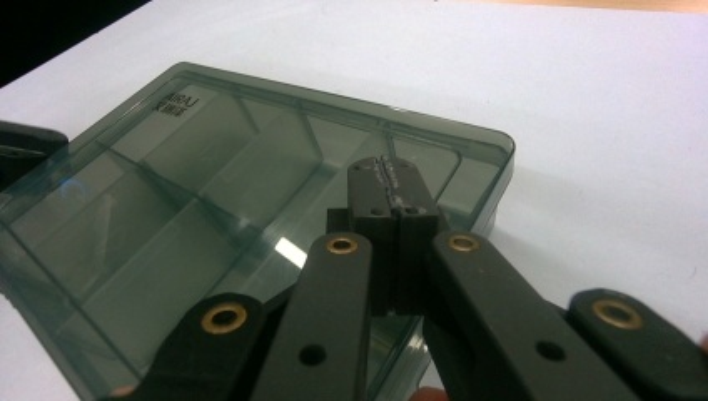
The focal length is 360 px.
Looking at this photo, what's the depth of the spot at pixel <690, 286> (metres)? 0.122
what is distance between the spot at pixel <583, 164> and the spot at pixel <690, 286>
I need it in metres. 0.062
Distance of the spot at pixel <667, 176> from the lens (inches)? 5.9
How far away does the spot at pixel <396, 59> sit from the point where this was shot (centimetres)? 25.4
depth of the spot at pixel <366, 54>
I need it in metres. 0.267
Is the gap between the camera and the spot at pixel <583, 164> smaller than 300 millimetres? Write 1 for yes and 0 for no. 1
